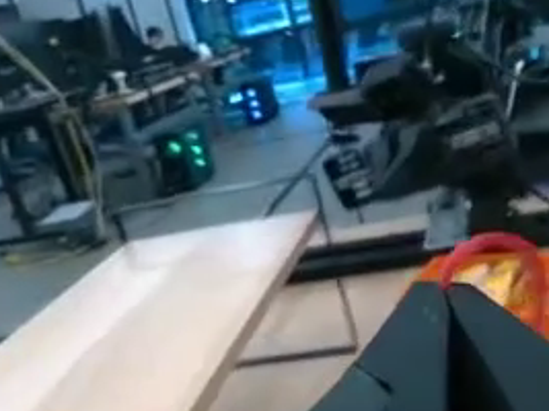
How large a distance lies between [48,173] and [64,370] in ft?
13.574

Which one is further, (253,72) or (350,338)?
(253,72)

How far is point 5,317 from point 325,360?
113.58 inches

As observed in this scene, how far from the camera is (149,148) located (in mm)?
4472

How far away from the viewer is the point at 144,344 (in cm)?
44.8

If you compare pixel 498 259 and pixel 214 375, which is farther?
pixel 498 259

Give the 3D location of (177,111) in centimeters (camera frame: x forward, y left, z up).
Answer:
(459.5, 62.2, 62.9)

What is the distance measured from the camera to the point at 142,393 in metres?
0.386

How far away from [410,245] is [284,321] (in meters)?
0.190

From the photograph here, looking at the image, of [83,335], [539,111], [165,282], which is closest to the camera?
[83,335]

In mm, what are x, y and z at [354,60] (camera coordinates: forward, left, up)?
(1219, -152, 268)

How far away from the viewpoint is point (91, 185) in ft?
14.474

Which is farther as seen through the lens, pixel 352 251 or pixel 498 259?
pixel 352 251

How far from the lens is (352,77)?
129.8 centimetres

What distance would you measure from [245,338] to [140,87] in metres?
4.248

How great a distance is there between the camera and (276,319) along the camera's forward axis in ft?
2.572

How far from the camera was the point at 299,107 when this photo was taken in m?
4.688

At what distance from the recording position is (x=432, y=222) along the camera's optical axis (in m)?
0.862

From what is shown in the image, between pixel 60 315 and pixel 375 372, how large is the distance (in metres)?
0.504

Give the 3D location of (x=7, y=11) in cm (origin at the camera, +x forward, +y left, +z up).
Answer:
(466.2, 173.2, 128.7)

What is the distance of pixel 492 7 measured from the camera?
81.9 centimetres

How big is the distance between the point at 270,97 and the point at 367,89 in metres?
4.157

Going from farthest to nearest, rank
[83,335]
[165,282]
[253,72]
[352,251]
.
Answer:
1. [253,72]
2. [352,251]
3. [165,282]
4. [83,335]
